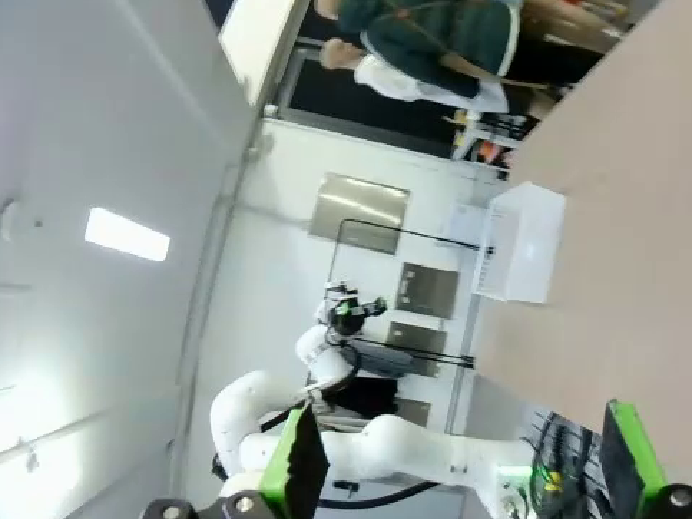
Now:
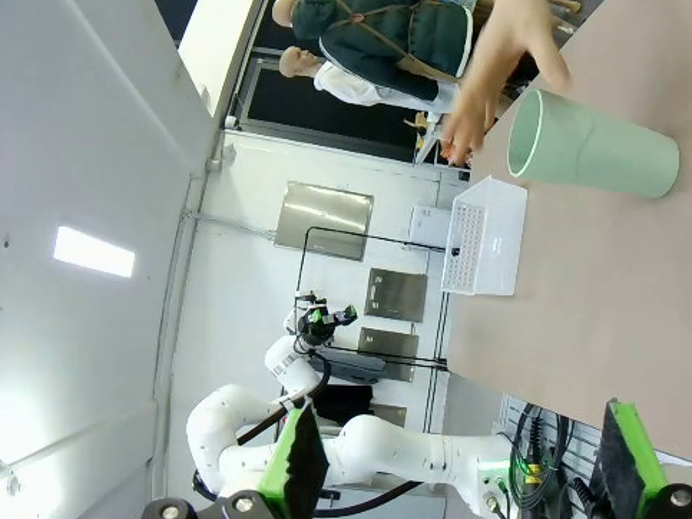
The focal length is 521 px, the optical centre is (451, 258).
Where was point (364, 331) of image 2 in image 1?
[393, 325]
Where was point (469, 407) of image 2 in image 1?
[493, 407]
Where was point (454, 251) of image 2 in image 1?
[489, 250]
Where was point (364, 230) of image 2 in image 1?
[399, 224]
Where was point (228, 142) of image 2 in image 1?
[267, 131]
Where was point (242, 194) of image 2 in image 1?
[279, 183]
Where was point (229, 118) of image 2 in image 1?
[269, 106]
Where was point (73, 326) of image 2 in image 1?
[103, 305]
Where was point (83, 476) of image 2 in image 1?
[103, 454]
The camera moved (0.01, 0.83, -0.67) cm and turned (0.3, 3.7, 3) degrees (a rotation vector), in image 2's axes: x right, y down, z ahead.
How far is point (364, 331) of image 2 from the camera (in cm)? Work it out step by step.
Same point in image 1: (393, 325)
Lens distortion: small
Corrected for the turn = (393, 325) rotated by (-0.3, -3.7, -3) degrees = (362, 332)
Disparity in x = 362 - 364 = -2 px, too small to triangulate
Depth ≈ 427.6 cm
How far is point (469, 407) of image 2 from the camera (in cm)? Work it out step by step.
Same point in image 1: (493, 407)
Lens distortion: small
Corrected for the turn = (493, 407) rotated by (-0.3, -3.7, -3) degrees = (467, 408)
Disparity in x = 467 - 469 = -2 px, too small to triangulate
Depth ≈ 367.0 cm
